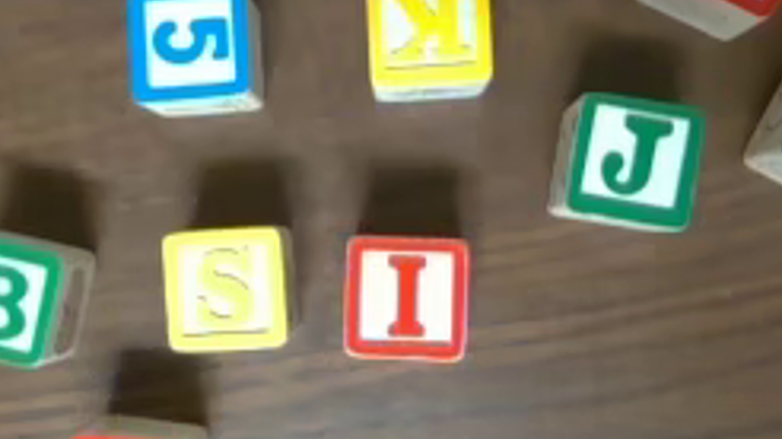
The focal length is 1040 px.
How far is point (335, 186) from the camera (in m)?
0.29
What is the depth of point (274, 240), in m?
0.26
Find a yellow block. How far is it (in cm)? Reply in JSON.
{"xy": [230, 262], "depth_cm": 26.0}
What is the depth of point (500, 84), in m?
0.28
